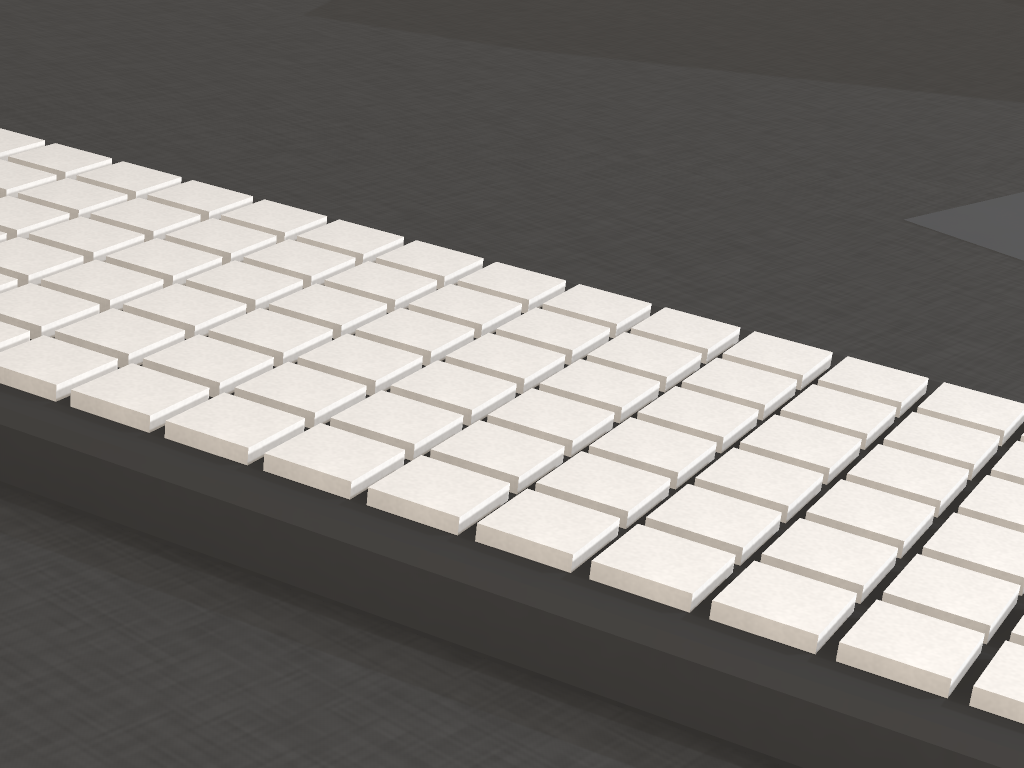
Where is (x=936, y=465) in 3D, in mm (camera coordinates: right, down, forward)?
(71, 14, 348)

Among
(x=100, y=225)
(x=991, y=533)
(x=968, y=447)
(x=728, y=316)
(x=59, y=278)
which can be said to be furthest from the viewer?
(x=728, y=316)

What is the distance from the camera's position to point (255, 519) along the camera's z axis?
31.5cm

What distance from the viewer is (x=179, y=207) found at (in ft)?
1.44

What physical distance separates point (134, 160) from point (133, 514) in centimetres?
21.4

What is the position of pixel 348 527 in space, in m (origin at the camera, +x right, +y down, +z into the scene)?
(-0.024, 0.021, 0.310)

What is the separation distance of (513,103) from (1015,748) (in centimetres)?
38.1

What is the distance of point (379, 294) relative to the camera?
1.305 ft

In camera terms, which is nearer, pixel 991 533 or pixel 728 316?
pixel 991 533

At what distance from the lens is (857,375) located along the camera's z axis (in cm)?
38.4

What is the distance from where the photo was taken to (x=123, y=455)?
1.070 feet

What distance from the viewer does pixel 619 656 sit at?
291 millimetres

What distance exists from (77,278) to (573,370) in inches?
3.75

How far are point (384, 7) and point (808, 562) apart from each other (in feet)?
1.51

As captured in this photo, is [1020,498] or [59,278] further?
[59,278]

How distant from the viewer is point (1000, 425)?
36.8 centimetres

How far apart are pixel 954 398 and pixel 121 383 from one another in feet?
0.49

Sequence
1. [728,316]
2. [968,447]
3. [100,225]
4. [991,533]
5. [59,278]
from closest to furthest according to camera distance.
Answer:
[991,533]
[968,447]
[59,278]
[100,225]
[728,316]

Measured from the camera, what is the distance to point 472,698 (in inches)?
11.57

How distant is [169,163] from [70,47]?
0.12m

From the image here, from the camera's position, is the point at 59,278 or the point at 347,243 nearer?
the point at 59,278

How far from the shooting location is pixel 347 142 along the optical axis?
56.1cm

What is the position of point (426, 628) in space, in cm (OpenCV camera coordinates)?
(-1.3, 3.6, 30.6)
